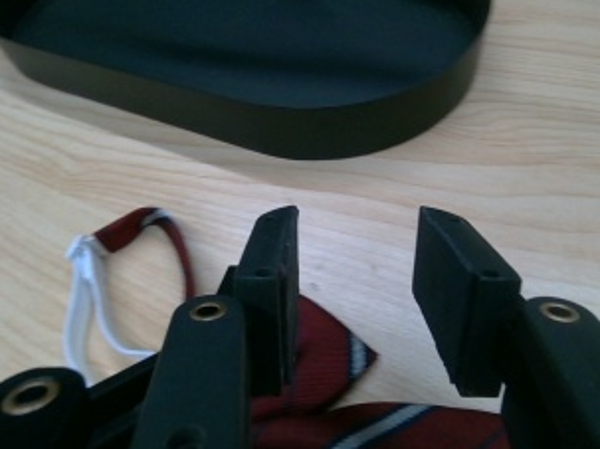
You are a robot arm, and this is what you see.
How far is the spot at x=373, y=190 from the spot at x=363, y=161, in millimetres? 16 mm
How far is the spot at x=460, y=107 from the spot at x=331, y=408, in millimetres? 141 mm
How far is the spot at x=64, y=186 from the spot at x=484, y=305, in millimetres? 193 mm
At what distance from the camera does the spot at x=373, y=190 appear, in millimetres? 175 mm
Which sits in front relative to the camera, the spot at x=331, y=408 or the spot at x=363, y=161? The spot at x=331, y=408
Estimate the camera's range to the spot at x=64, y=186. [millimetres] 202 mm
Does the spot at x=484, y=305 appear closer to the camera than the spot at x=355, y=139 in this picture? (yes/no) Yes
Along the viewing direction, how far away is the spot at x=460, y=107, in millimetres? 194 mm
